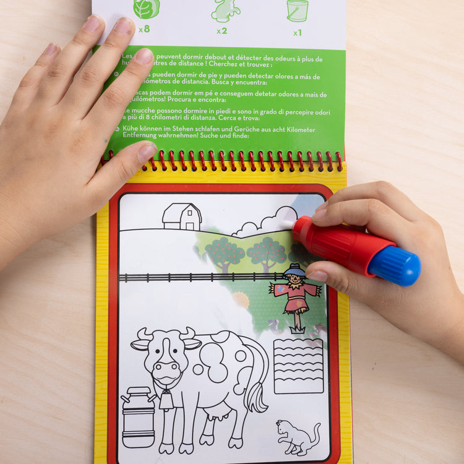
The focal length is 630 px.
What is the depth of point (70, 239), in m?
0.412
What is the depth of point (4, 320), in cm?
40.6
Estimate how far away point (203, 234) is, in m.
0.413
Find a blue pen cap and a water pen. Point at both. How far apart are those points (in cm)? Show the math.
Blue pen cap: at (396, 266), depth ≈ 35.7 cm
Water pen: at (359, 252), depth ≈ 37.3 cm
Offset in the image plane ≈ 1.9 cm
Depth offset = 37.3 - 35.7 = 1.6 cm
Distance = sqrt(offset in the image plane^2 + depth offset^2) = sqrt(1.9^2 + 1.6^2) = 2.5 cm
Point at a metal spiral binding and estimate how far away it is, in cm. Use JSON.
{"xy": [242, 161], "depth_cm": 41.3}
